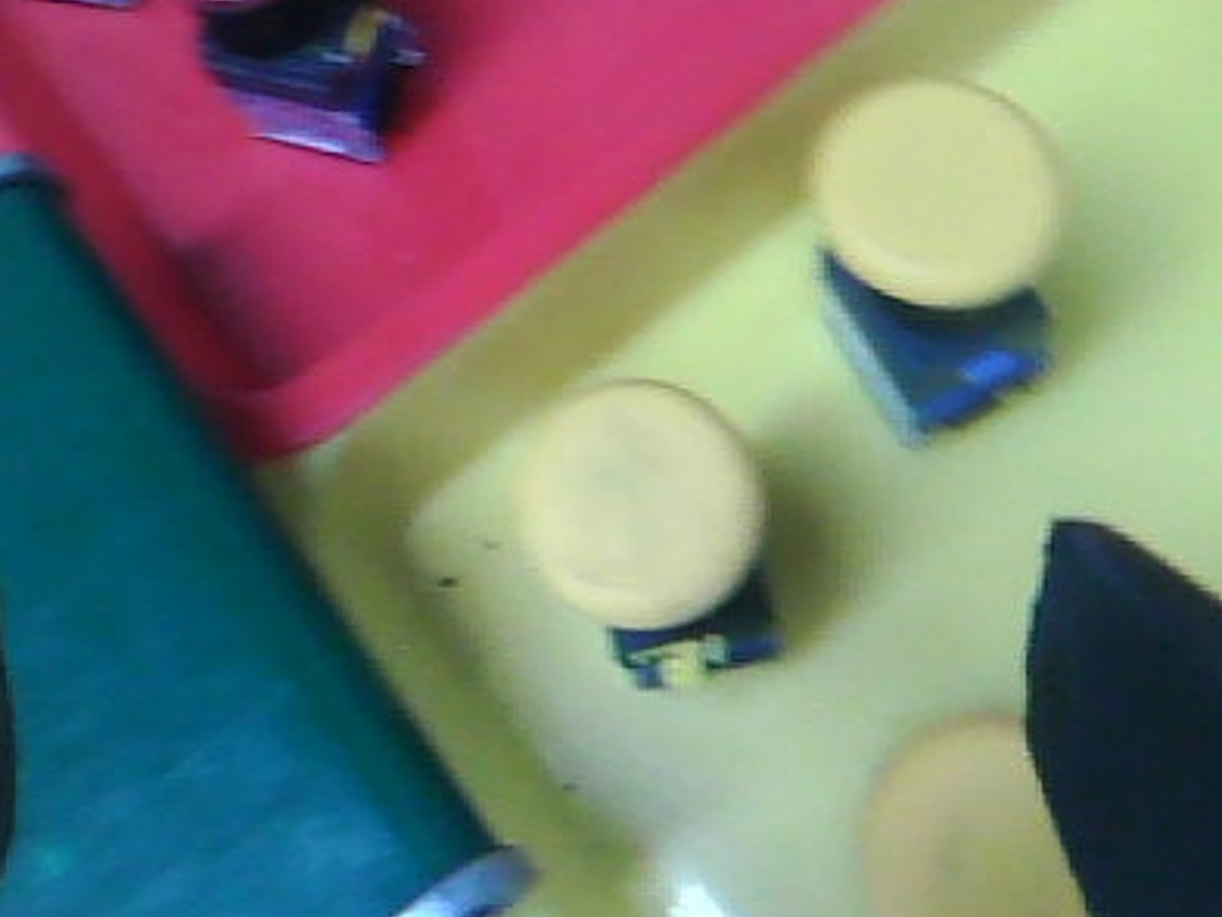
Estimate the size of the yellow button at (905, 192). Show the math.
Physical span ≈ 3.7 cm
Endpoints: (816, 192), (1061, 192)
Span in the image = 1061 - 816 = 245 px
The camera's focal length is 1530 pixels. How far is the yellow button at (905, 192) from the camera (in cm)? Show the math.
Depth = focal length × physical span / span in the image = 1530 × 3.7 / 245 = 23.1 cm
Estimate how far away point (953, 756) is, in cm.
22.5
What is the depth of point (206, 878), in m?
0.229
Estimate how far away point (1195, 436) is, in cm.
29.1
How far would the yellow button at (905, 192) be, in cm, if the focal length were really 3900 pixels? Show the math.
Depth = focal length × physical span / span in the image = 3900 × 3.7 / 245 = 58.9 cm
